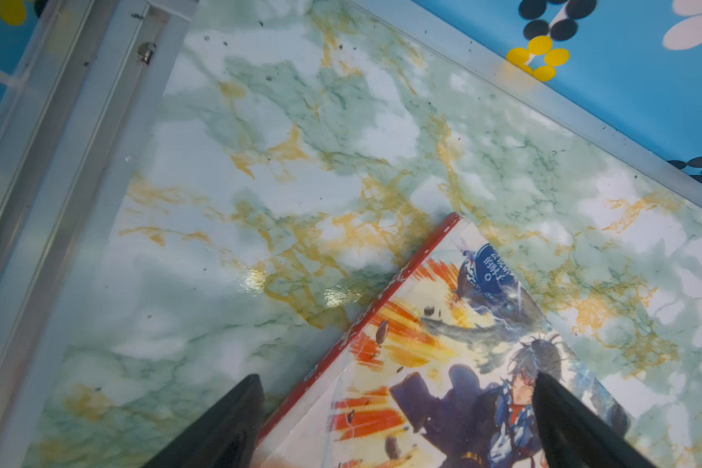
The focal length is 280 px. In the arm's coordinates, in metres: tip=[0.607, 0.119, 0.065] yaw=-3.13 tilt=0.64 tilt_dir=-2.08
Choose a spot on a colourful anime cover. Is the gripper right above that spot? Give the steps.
Colourful anime cover: at (408, 414)
Where the gripper would land: (367, 357)
Gap right in the image ~ 0.019 m
Gap up in the image ~ -0.026 m
Image right, in the arm's axes = (cos(yaw), sin(yaw)) = (cos(-3.13), sin(-3.13)) = (-1.000, -0.012)
Image up, in the arm's axes = (-sin(yaw), cos(yaw)) = (0.012, -1.000)
Move = gap right * image right + gap up * image up = 0.019 * (-1.000, -0.012) + (-0.026) * (0.012, -1.000) = (-0.019, 0.026) m
Target = tip + move = (0.607, 0.119) + (-0.019, 0.026) = (0.588, 0.145) m
Length of the move = sqrt((-0.019)**2 + 0.026**2) = 0.032 m
Lined up (within 0.02 m)? 0.032 >= 0.02, so no
